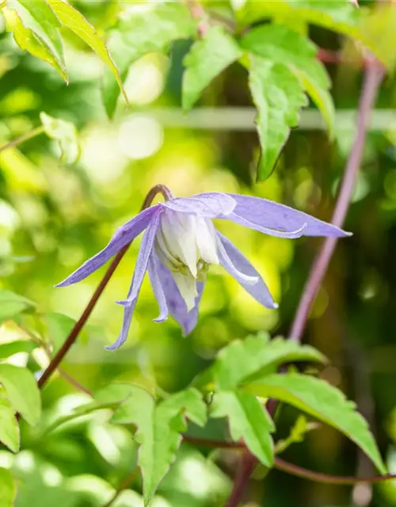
Query: What would a ruler say the curved flower stem seen at (97, 292) is, lengthwise? Give it in meters. Number only.
Result: 0.050
Query: What distance is the pointed leaflet seen at (321, 406) from the camera at? Give it in meters. Number only.
Result: 0.262
Query: What length does the purple flower seen at (198, 249) have? Give it in meters. Number only.
Result: 0.062
